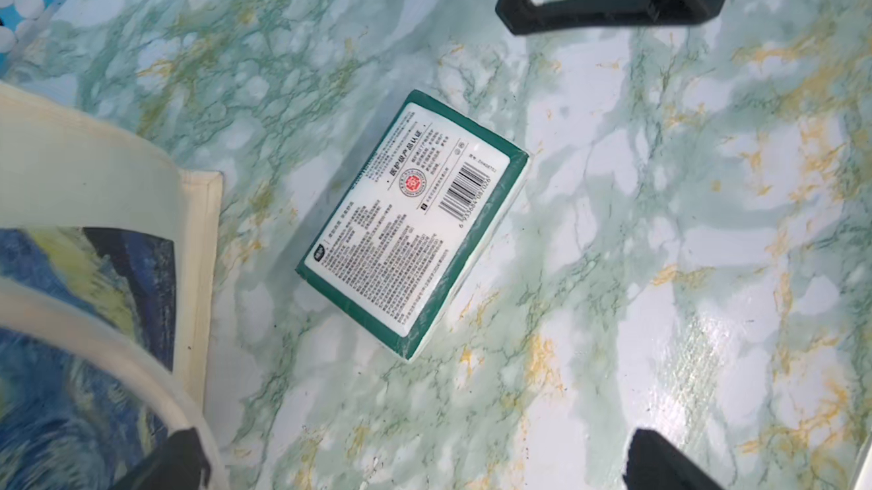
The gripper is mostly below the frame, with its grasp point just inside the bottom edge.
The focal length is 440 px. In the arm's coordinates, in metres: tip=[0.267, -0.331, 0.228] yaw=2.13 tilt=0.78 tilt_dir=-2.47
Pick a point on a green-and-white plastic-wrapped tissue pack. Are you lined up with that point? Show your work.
Green-and-white plastic-wrapped tissue pack: at (394, 250)
Where the gripper would land if lowered straight down: (442, 386)
Error right in the image ≈ -0.024 m
Error up in the image ≈ 0.076 m
Image right, in the arm's axes = (cos(yaw), sin(yaw)) = (cos(2.13), sin(2.13)) = (-0.531, 0.848)
Image up, in the arm's axes = (-sin(yaw), cos(yaw)) = (-0.848, -0.531)
Move = error right * image right + error up * image up = -0.024 * (-0.531, 0.848) + 0.076 * (-0.848, -0.531) = (-0.052, -0.061) m
Target = tip + move = (0.267, -0.331) + (-0.052, -0.061) = (0.215, -0.392) m
Distance to move = sqrt((-0.052)^2 + (-0.061)^2) = 0.080 m
Lined up (within 0.02 m)? 0.080 >= 0.02, so no
